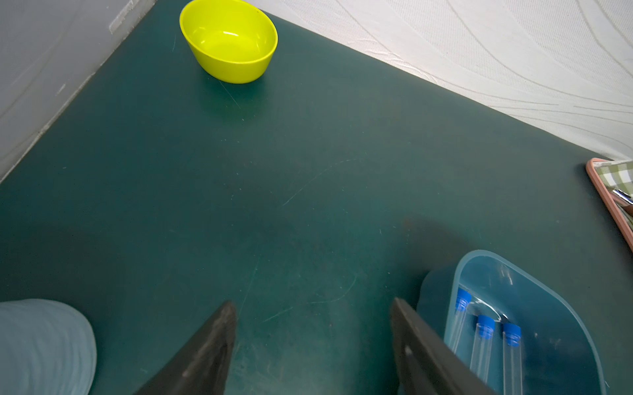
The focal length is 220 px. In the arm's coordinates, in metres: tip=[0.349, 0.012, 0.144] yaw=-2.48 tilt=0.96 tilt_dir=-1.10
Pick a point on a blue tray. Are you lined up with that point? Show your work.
Blue tray: at (511, 297)
Going straight down, the gripper lands at: (275, 312)
Error right in the image ≈ 0.265 m
Error up in the image ≈ 0.014 m
Image right, in the arm's axes = (cos(yaw), sin(yaw)) = (cos(-2.48), sin(-2.48)) = (-0.789, -0.614)
Image up, in the arm's axes = (-sin(yaw), cos(yaw)) = (0.614, -0.789)
Move = error right × image right + error up × image up = 0.265 × (-0.789, -0.614) + 0.014 × (0.614, -0.789) = (-0.200, -0.174) m
Goal = tip + move = (0.349, 0.012) + (-0.200, -0.174) = (0.149, -0.162) m
Distance to move = √((-0.200)² + (-0.174)²) = 0.265 m
Lined up (within 0.02 m)? 0.265 ≥ 0.02, so no
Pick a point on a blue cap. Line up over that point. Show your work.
Blue cap: at (511, 329)
Going straight down, the gripper lands at: (275, 312)
Error right in the image ≈ 0.275 m
Error up in the image ≈ -0.018 m
Image right, in the arm's axes = (cos(yaw), sin(yaw)) = (cos(-2.48), sin(-2.48)) = (-0.789, -0.614)
Image up, in the arm's axes = (-sin(yaw), cos(yaw)) = (0.614, -0.789)
Move = error right × image right + error up × image up = 0.275 × (-0.789, -0.614) + (-0.018) × (0.614, -0.789) = (-0.228, -0.155) m
Goal = tip + move = (0.349, 0.012) + (-0.228, -0.155) = (0.121, -0.143) m
Distance to move = √((-0.228)² + (-0.155)²) = 0.276 m
Lined up before the move (within 0.02 m)? 0.276 ≥ 0.02, so no
